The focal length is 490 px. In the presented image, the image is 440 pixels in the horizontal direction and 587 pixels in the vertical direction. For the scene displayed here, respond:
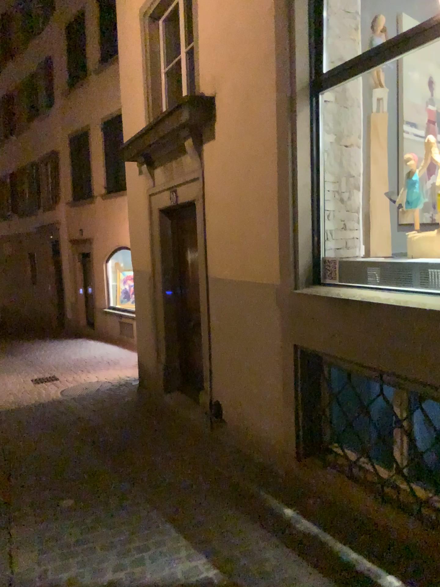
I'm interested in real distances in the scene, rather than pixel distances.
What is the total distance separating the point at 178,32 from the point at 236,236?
241 cm

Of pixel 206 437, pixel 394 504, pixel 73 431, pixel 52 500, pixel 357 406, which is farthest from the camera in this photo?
pixel 73 431

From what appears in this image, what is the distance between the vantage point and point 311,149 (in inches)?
131

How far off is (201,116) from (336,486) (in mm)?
3104

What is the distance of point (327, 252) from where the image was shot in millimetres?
3713

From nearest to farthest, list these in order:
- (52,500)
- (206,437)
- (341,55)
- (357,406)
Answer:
(357,406) < (52,500) < (341,55) < (206,437)

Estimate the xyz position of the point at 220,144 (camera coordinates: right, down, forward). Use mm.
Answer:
(8, -1225, 4199)

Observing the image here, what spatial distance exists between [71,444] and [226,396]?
149 cm

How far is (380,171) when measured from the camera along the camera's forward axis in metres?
3.41

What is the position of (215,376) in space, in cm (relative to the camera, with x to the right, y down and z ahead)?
(-4, 87, 475)

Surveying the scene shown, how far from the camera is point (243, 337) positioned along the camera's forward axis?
412 cm

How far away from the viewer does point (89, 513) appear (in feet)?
10.5

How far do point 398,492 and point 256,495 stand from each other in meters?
0.94

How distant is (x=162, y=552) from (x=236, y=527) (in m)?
0.47

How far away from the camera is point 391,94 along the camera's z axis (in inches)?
134

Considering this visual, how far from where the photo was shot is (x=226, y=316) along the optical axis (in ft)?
14.3

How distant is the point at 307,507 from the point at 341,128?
2.63m

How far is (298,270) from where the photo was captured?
3.36m

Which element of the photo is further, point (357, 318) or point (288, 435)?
point (288, 435)

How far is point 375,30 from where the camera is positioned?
3949 mm

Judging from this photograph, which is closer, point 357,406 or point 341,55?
point 357,406

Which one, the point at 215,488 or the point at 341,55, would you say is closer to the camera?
the point at 215,488

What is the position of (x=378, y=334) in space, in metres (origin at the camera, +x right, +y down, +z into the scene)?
(0.87, 0.26, 2.67)
